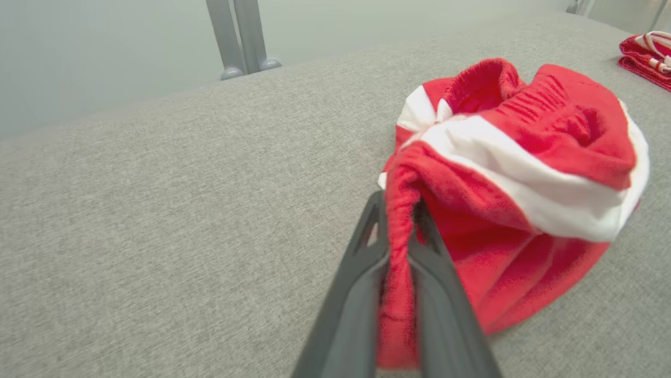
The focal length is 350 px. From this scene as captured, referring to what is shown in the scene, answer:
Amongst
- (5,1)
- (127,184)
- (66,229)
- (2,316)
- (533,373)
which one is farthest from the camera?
(5,1)

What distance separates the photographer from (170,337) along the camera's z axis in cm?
16.5

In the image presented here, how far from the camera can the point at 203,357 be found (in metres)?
0.158

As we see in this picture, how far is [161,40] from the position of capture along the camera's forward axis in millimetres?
564

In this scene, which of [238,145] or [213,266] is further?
[238,145]

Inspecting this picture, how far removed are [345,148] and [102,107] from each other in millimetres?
508

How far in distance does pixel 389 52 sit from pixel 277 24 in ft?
1.051

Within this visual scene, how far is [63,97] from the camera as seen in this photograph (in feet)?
1.815

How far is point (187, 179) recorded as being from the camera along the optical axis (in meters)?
0.236

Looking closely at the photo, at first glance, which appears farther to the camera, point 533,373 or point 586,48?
point 586,48

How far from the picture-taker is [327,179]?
230mm

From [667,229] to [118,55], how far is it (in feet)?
2.238

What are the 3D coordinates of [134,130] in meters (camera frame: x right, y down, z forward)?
(-0.154, -0.046, 0.287)

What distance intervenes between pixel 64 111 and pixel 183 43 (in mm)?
203

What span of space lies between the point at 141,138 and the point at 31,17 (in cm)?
36.9

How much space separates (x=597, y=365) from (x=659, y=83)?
34.8 cm

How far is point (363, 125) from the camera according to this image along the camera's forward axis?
0.892ft

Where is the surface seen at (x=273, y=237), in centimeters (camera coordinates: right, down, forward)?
(-3.4, 2.7, 19.9)

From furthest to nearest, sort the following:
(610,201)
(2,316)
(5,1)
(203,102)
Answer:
(5,1)
(203,102)
(2,316)
(610,201)

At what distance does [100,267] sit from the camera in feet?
0.629

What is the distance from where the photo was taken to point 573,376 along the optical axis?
0.145 meters

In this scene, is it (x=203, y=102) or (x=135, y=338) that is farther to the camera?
(x=203, y=102)

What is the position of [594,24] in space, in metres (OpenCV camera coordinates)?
(0.393, -0.253, 0.474)
